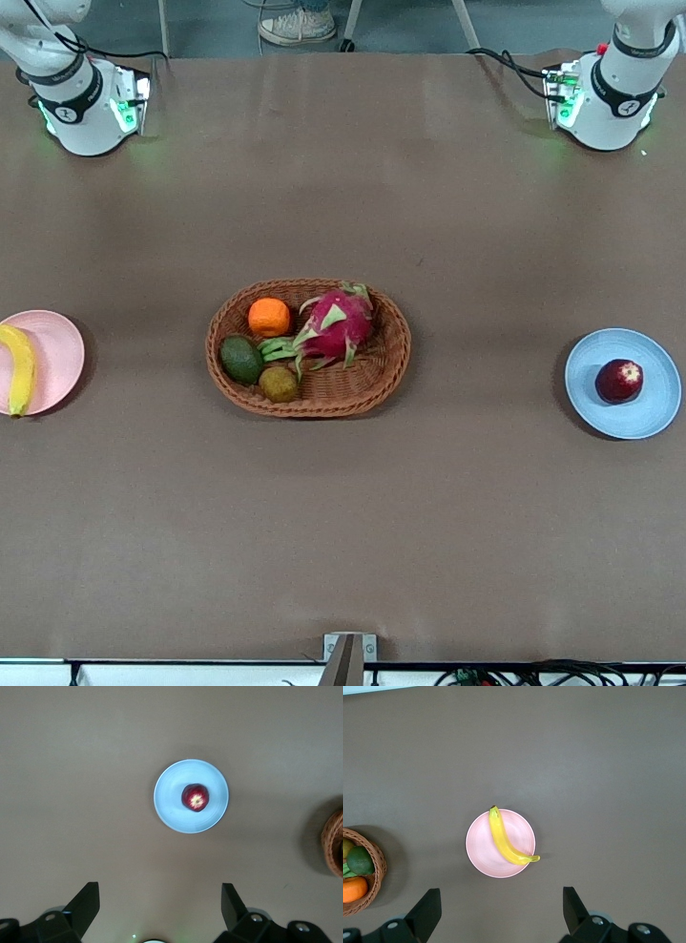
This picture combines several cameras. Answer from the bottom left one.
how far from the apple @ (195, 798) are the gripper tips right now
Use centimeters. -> 35.6
